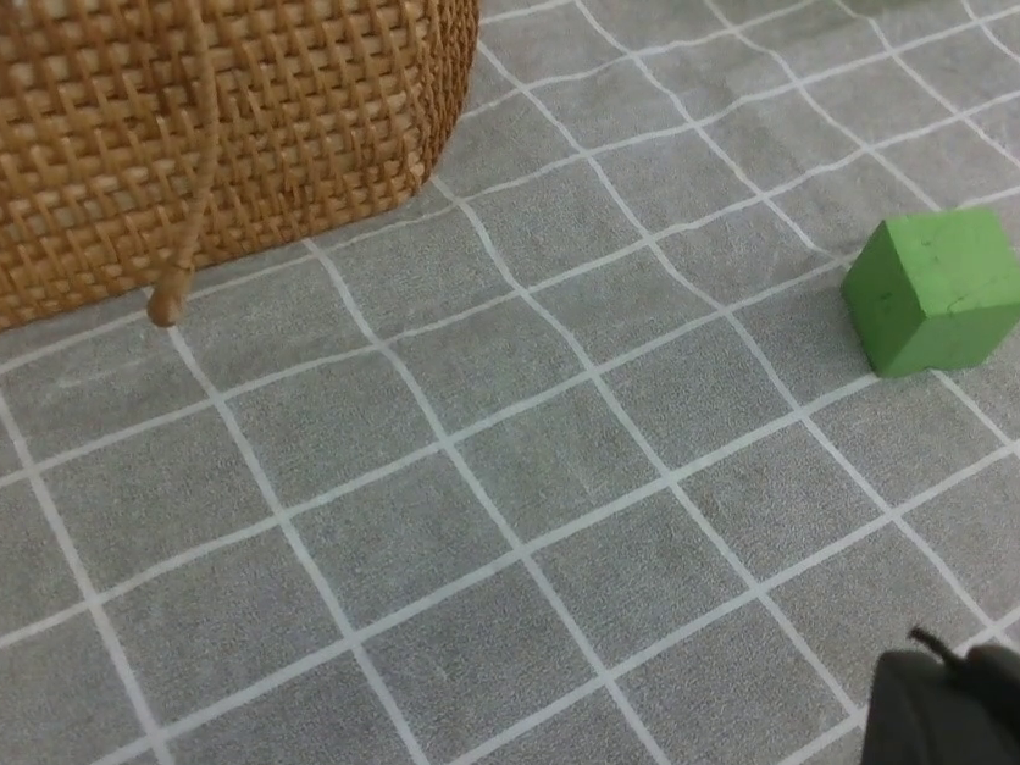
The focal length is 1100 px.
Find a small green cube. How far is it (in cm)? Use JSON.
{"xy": [938, 297], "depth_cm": 31.3}
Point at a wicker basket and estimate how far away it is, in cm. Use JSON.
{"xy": [1, 148], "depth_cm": 26.2}
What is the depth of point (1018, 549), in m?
0.31
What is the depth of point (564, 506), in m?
0.30
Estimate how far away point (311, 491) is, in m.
0.29
